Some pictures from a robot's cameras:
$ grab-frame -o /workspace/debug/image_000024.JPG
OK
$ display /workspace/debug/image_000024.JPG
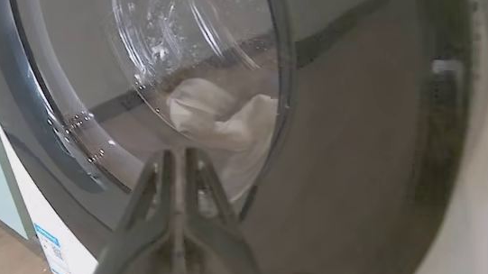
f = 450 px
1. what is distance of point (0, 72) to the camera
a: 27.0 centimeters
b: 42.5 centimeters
b: 42.5 centimeters
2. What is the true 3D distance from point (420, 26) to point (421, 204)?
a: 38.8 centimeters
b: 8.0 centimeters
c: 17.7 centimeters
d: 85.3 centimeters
b: 8.0 centimeters
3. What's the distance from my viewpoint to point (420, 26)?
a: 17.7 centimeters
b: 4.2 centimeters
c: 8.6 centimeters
a: 17.7 centimeters
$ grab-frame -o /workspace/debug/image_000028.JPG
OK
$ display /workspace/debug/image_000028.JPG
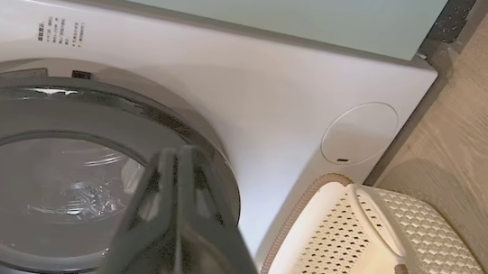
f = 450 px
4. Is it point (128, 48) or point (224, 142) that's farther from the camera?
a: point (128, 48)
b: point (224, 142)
b: point (224, 142)
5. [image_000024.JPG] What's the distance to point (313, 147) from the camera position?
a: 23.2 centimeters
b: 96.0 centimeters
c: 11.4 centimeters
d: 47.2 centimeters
a: 23.2 centimeters
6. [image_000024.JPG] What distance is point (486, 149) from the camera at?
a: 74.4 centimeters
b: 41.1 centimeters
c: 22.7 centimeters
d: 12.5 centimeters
c: 22.7 centimeters
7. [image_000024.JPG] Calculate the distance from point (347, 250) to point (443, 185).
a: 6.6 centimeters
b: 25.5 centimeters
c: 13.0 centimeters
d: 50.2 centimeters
a: 6.6 centimeters
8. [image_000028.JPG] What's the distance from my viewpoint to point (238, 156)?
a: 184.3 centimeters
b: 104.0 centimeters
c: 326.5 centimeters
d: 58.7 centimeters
d: 58.7 centimeters
